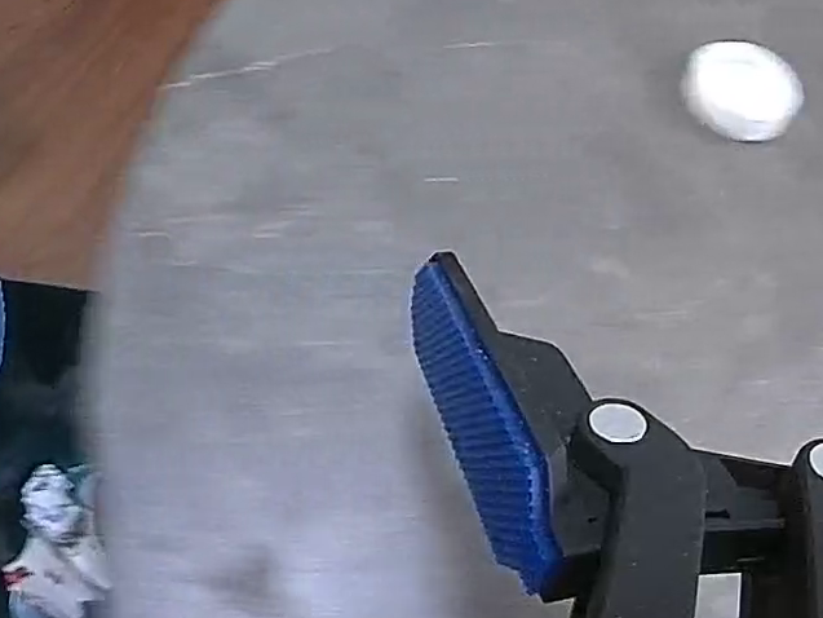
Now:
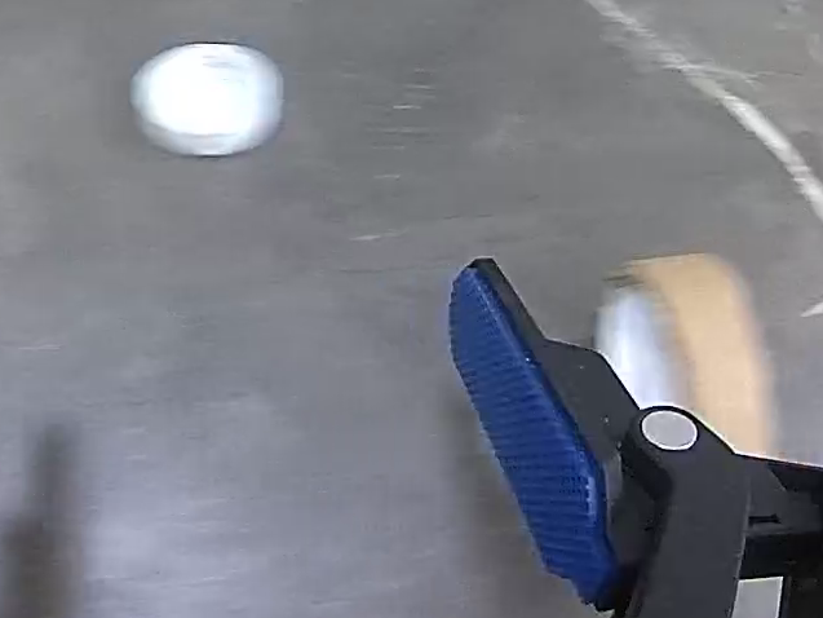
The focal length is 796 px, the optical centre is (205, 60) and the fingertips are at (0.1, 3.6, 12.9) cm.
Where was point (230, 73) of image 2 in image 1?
[757, 68]
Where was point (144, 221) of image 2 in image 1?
[720, 197]
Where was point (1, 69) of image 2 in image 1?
[537, 53]
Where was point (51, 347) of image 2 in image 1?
[685, 311]
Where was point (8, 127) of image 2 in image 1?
[567, 109]
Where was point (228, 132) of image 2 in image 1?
[765, 120]
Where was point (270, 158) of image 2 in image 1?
[792, 144]
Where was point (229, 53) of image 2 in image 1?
[748, 51]
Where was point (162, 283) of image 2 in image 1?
[752, 251]
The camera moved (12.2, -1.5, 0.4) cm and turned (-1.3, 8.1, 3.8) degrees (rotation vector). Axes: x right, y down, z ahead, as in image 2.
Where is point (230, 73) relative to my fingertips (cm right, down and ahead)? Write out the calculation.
In image 1: (757, 68)
Lens distortion: too large to triangulate
Estimated depth ~ 20.4 cm
Right of the camera = (x - centre x) * depth / focal length = (230 - 205) * 20.4 / 796 = 0.6 cm
Down from the camera = (y - centre y) * depth / focal length = (73 - 60) * 20.4 / 796 = 0.3 cm
Offset = (right, down, depth) - fingertips = (0.6, 0.3, 20.4) - (0.1, 3.6, 12.9) = (0.5, -3.3, 7.5) cm
Between the fingers? no
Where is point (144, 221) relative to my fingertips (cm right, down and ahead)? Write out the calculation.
In image 1: (720, 197)
Lens distortion: too large to triangulate
Estimated depth ~ 18.2 cm
Right of the camera = (x - centre x) * depth / focal length = (144 - 205) * 18.2 / 796 = -1.4 cm
Down from the camera = (y - centre y) * depth / focal length = (221 - 60) * 18.2 / 796 = 3.7 cm
Offset = (right, down, depth) - fingertips = (-1.4, 3.7, 18.2) - (0.1, 3.6, 12.9) = (-1.5, 0.1, 5.3) cm
Between the fingers? no
